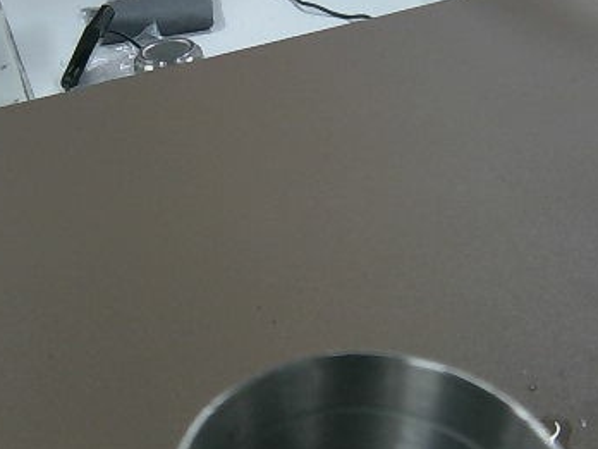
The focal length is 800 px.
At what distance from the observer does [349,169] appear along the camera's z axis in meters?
0.37

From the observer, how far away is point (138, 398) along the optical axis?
27.1 cm

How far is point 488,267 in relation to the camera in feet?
1.00

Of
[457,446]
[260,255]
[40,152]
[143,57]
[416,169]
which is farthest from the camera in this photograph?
[143,57]

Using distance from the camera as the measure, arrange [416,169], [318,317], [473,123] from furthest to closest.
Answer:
[473,123], [416,169], [318,317]

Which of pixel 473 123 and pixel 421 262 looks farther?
pixel 473 123

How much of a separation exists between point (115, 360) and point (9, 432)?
0.04 m

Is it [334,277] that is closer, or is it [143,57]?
[334,277]

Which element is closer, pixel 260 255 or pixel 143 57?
pixel 260 255

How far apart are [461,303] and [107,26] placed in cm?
50.9

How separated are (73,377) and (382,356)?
134mm

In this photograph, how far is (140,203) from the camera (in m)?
0.37

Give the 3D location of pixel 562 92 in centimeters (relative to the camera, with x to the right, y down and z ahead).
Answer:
(13.3, -6.7, 40.5)

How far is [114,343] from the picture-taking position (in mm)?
294

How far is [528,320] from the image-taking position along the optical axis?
0.921 ft

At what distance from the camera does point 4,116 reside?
0.46 m

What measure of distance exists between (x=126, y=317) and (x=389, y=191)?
12.6 centimetres

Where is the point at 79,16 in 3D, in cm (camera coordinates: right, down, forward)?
(-24.0, -22.7, 86.6)

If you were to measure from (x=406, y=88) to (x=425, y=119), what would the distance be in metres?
0.03

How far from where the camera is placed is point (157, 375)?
0.915ft

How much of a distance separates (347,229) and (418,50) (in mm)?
172

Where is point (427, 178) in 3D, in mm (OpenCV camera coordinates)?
(57, -21, 357)

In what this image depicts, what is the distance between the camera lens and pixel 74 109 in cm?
45.2
